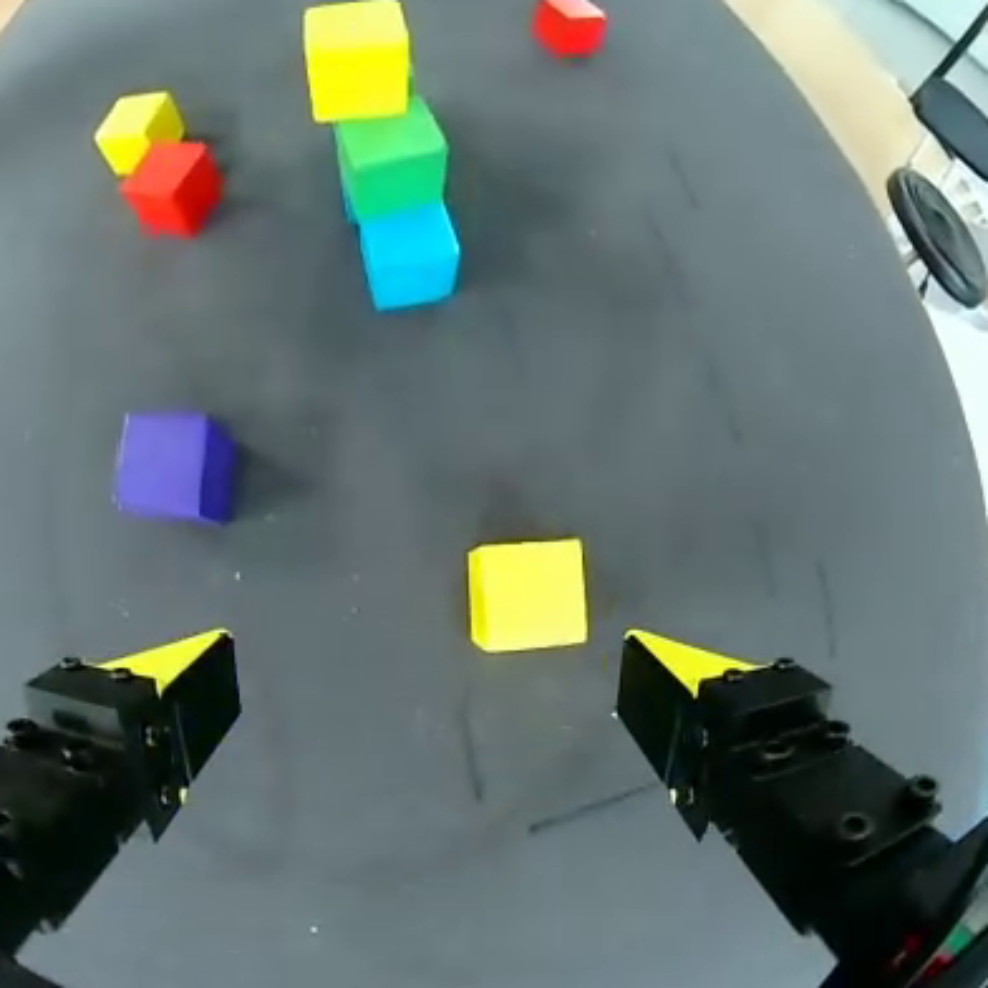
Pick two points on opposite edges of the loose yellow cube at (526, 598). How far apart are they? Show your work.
Actual size ≈ 3.0 cm
Edges: (523, 543), (530, 649)
Size in the image = √((530 - 523)² + (649 - 543)²) = 106 px
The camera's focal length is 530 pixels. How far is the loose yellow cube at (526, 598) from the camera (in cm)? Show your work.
Distance from the camera = focal length · actual size / size in the image = 530 · 3.0 / 106 = 15.0 cm
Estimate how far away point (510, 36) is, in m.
0.25
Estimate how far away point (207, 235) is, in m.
0.20
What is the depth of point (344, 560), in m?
0.17
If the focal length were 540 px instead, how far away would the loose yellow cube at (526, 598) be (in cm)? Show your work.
Distance from the camera = focal length · actual size / size in the image = 540 · 3.0 / 106 = 15.3 cm
